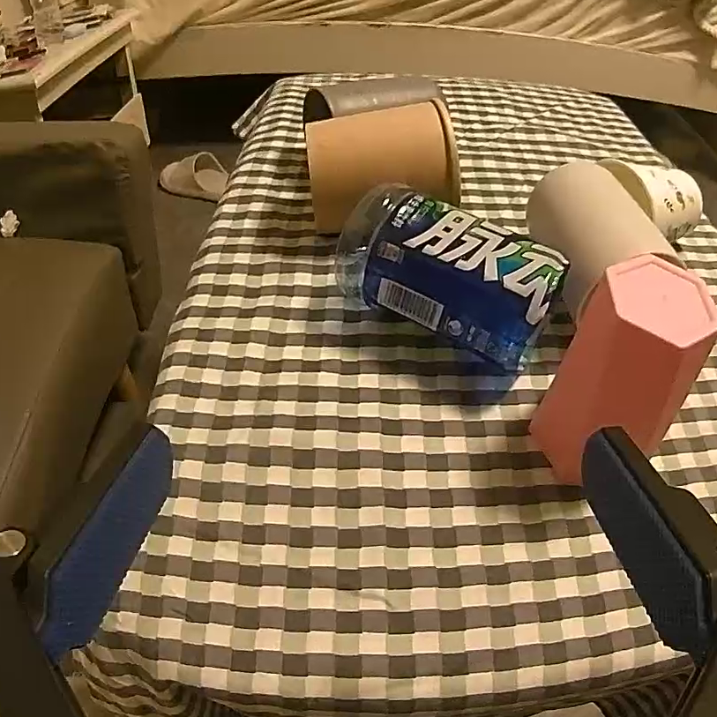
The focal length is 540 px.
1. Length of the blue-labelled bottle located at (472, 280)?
Approximately 109 mm
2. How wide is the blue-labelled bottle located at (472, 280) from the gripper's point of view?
Approximately 60 mm
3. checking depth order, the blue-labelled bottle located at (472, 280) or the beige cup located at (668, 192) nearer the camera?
The blue-labelled bottle
